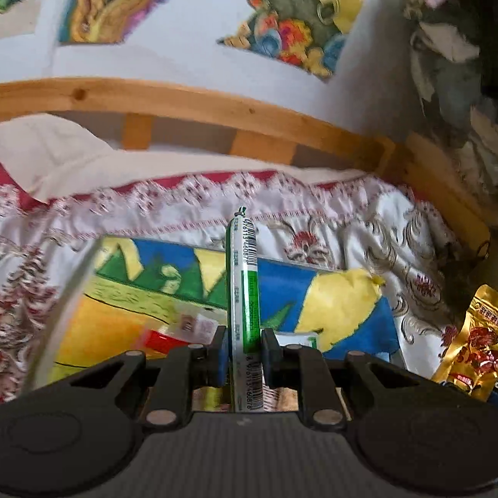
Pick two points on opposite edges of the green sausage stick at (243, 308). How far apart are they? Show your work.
Real size ≈ 1.6 cm
Edge pixels: (227, 310), (259, 308)
Apparent size = √((259 − 227)² + (310 − 308)²) = 32 px
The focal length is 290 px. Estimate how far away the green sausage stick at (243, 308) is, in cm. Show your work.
Depth = focal length × real size ÷ apparent size = 290 × 1.6 ÷ 32 = 14.5 cm
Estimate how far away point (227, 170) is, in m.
0.406
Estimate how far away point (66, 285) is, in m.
0.250
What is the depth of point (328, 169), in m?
0.505
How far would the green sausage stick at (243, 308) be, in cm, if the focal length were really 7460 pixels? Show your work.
Depth = focal length × real size ÷ apparent size = 7460 × 1.6 ÷ 32 = 373.0 cm
